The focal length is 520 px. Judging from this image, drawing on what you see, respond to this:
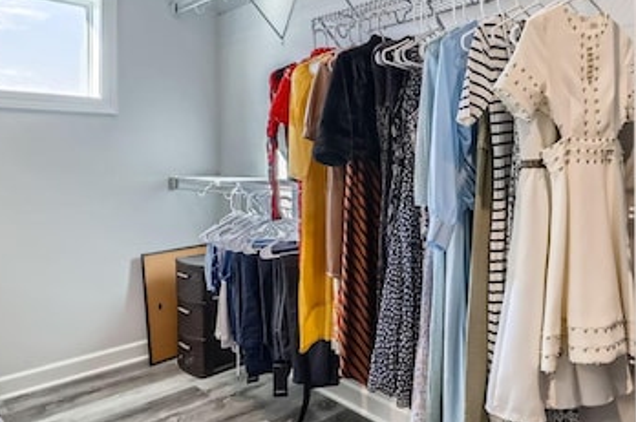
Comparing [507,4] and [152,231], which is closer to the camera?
[507,4]

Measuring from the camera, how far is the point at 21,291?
2785mm

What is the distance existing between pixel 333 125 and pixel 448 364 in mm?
818

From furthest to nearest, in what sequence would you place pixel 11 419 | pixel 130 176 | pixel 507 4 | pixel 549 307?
pixel 130 176, pixel 11 419, pixel 507 4, pixel 549 307

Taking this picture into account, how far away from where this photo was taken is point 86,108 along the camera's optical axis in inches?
113

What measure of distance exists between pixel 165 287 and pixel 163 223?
0.38 m

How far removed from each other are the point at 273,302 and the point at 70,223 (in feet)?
4.37

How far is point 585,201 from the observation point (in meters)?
1.20

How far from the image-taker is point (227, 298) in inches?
98.4

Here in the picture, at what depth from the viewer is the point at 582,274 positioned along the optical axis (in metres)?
1.19

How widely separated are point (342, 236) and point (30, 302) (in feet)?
6.17

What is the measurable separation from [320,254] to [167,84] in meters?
1.75

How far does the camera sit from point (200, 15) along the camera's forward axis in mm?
3242

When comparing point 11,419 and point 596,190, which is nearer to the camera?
point 596,190

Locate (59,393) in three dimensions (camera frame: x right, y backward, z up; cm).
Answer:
(-130, -280, -92)

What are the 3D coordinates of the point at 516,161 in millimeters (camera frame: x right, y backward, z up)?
(521, -1323, 130)

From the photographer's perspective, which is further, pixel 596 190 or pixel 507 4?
pixel 507 4

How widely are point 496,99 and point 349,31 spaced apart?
4.14ft

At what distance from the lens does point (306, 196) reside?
6.44 ft

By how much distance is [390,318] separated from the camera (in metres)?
1.69

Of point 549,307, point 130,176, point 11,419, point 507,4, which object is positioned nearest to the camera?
point 549,307

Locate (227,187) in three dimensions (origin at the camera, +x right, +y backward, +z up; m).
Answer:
(-0.54, -3.19, 0.15)

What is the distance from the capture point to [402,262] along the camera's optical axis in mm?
1666
